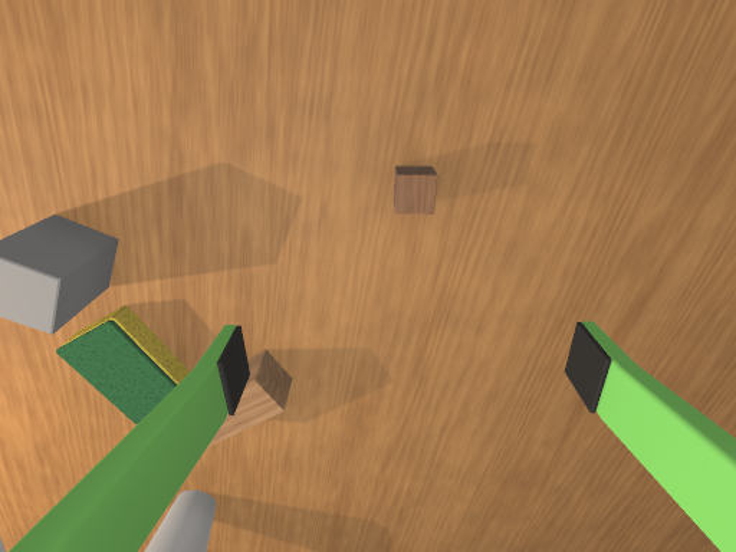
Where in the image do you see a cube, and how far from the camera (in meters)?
(414, 190), 0.324 meters

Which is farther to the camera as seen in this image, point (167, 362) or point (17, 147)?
point (167, 362)

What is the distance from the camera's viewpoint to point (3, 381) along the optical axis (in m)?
0.458

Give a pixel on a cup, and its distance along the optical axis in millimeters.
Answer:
(186, 523), 496 millimeters

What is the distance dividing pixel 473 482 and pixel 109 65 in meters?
0.581

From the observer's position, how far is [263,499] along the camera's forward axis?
1.796 feet

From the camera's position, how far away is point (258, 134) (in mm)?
336

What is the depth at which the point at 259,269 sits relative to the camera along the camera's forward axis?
0.392m

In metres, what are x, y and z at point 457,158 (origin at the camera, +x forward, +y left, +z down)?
(0.344, -0.075, -0.098)

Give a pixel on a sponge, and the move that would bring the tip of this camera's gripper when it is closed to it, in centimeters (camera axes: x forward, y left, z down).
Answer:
(124, 362), offset (26.9, 25.1, 6.1)

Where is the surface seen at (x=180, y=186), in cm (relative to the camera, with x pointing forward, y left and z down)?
(35.6, 16.2, -7.8)

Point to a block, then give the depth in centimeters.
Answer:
(53, 272), 31.0 centimeters

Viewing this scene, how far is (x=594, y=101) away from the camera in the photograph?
0.323 metres

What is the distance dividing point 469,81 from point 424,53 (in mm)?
40

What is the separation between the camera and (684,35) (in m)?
0.302

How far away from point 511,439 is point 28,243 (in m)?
0.518

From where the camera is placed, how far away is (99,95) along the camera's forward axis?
0.324m

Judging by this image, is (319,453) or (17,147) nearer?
(17,147)

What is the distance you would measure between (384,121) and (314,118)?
0.057 m

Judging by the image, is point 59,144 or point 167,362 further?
point 167,362

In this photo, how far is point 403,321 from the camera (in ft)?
1.370
